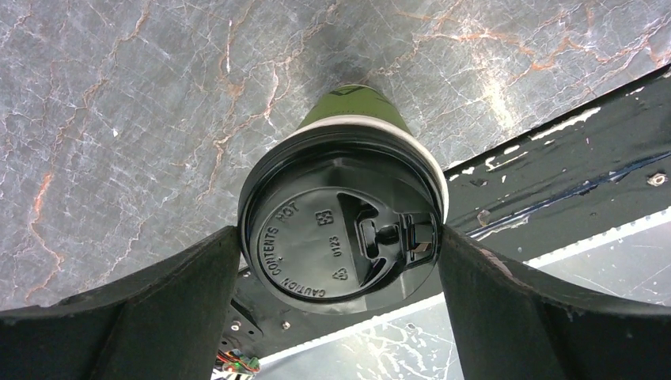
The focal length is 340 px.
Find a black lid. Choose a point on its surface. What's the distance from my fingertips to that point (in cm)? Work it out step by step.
Where the fingertips would meet: pixel (336, 234), depth ≈ 14.9 cm
Black lid: pixel (341, 199), depth ≈ 12.6 cm
Ahead = object depth − fingertip depth = 12.6 − 14.9 = -2.3 cm
Right of the fingertips ≈ 0.2 cm
Down from the fingertips ≈ -1.5 cm
Distance = √(ahead² + right² + down²) = √((-2.3)² + 0.2² + (-1.5)²) = 2.8 cm
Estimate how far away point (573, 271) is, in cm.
31.0
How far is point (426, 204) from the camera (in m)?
0.13
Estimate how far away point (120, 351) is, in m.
0.07
